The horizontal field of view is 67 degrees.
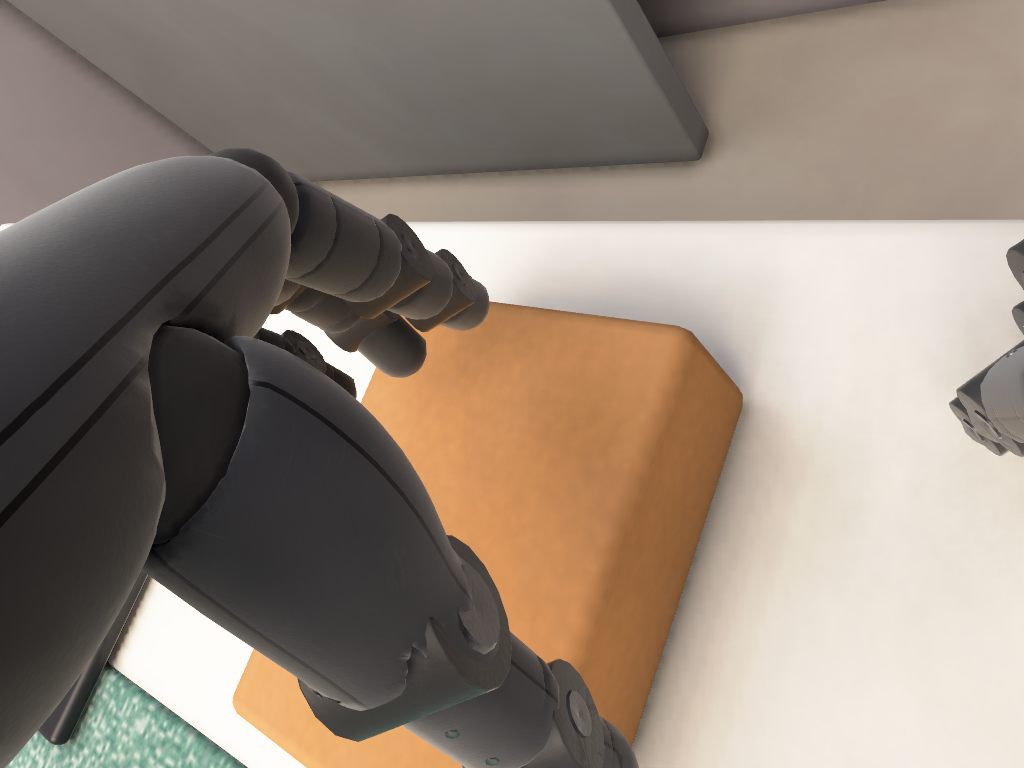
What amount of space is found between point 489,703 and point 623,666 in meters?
0.12

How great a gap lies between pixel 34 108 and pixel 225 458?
1.93 metres

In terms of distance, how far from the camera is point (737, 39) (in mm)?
1335

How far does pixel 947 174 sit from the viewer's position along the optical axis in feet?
3.42

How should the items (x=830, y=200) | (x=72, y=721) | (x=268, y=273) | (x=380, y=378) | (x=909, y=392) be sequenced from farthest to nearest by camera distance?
(x=830, y=200) → (x=72, y=721) → (x=380, y=378) → (x=909, y=392) → (x=268, y=273)

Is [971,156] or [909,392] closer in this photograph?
[909,392]

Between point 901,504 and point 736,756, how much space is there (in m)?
0.09

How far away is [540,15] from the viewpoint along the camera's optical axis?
107.6 cm

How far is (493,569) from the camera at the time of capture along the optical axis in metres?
0.22

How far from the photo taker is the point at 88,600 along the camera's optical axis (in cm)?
6.5

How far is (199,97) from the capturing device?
1668mm

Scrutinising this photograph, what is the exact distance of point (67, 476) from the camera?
0.211ft

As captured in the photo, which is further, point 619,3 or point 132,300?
point 619,3

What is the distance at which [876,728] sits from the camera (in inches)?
8.09

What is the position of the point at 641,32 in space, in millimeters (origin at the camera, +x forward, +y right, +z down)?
(1083, 180, -488)

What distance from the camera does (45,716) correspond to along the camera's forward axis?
67mm

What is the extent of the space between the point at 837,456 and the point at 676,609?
69 millimetres

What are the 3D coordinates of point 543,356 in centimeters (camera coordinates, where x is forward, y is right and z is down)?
(24.4, 1.0, -0.9)

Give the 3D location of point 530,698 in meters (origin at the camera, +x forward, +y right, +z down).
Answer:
(0.118, 0.003, 0.048)

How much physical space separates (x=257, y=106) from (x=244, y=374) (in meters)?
1.71

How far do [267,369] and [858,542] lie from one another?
0.19 m

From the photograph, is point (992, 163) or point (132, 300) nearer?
point (132, 300)

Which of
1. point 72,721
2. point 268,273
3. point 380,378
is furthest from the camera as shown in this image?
point 72,721
